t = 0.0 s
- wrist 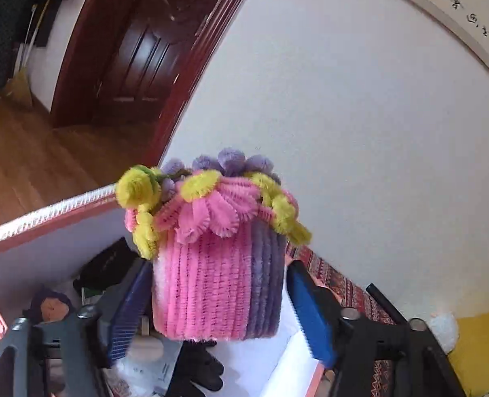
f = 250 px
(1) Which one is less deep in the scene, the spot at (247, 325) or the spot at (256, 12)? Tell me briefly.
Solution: The spot at (247, 325).
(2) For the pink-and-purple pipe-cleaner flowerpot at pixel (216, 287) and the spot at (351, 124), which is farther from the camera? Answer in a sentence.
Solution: The spot at (351, 124) sits farther back.
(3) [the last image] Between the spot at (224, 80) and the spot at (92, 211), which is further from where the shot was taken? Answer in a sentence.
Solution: That would be the spot at (224, 80).
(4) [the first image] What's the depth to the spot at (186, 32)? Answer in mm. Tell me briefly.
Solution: 1472mm from the camera.
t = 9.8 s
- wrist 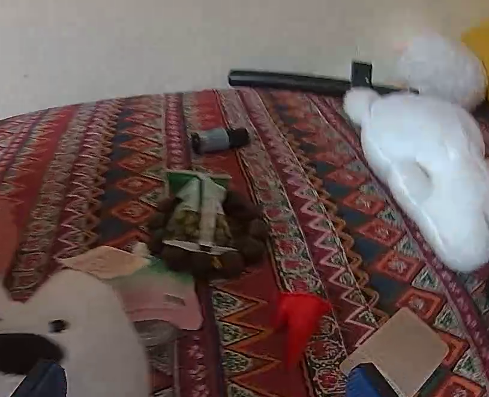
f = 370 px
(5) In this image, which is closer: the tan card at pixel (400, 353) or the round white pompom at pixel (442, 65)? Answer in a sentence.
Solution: The tan card is the nearer one.
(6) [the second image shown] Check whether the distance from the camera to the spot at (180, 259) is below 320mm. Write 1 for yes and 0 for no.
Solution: 1
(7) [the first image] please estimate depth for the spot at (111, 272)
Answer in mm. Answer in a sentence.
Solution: That's 263mm.
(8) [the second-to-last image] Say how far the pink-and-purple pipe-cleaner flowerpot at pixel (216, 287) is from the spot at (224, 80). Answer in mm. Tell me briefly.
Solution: Best guess: 702mm.
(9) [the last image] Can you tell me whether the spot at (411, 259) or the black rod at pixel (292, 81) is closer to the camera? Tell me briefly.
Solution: The spot at (411, 259).
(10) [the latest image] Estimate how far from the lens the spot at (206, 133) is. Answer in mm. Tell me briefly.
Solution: 385mm or so.
